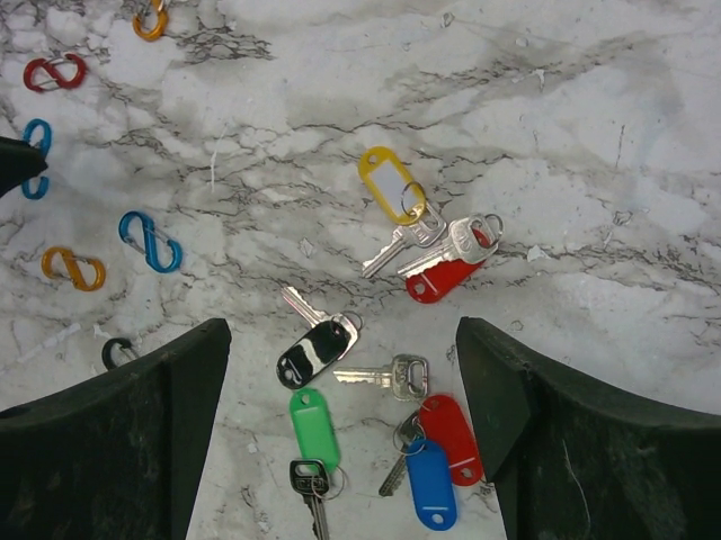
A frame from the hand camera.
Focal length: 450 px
Input: camera frame (x right, y down, z forward): where is the blue S-shaped clip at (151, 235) relative to the fingertip point, in centimeters?
Output: (-12.6, -4.1, 12.9)
